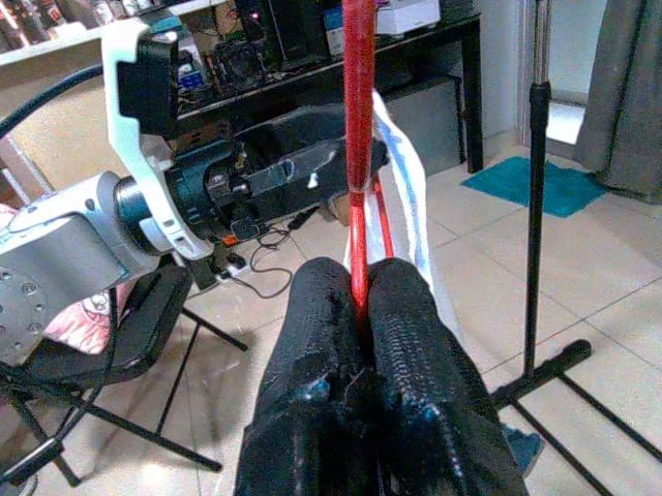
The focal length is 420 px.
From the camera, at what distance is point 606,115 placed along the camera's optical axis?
127.3 centimetres

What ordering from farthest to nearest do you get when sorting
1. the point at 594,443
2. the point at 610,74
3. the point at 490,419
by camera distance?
the point at 610,74 → the point at 594,443 → the point at 490,419

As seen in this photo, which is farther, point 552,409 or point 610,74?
point 610,74

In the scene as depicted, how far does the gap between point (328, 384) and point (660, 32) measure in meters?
1.469

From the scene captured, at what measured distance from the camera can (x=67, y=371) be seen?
0.858 m

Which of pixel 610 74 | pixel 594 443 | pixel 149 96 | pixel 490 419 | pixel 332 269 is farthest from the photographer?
pixel 610 74

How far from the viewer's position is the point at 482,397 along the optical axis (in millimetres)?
62

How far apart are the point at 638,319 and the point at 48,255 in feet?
4.048

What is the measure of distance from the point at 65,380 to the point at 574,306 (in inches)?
48.11

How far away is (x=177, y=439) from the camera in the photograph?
3.683 ft

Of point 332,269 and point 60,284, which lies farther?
point 60,284

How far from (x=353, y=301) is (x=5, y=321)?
215 millimetres

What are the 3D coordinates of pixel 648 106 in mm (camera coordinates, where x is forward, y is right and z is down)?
(1174, 898, -388)

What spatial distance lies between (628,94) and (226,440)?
4.899 ft

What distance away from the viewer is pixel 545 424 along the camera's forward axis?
2.905 feet

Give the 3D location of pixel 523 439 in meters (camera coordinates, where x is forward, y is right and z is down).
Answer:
(0.851, 0.396, 0.404)

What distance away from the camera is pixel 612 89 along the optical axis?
4.045ft

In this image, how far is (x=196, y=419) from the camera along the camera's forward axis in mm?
1158

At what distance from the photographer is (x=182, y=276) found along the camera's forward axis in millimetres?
1007

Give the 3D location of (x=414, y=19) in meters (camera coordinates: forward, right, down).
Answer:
(1.476, 0.296, -0.801)

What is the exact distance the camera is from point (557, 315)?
108.9cm

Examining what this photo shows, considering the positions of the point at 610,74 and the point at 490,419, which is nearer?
the point at 490,419
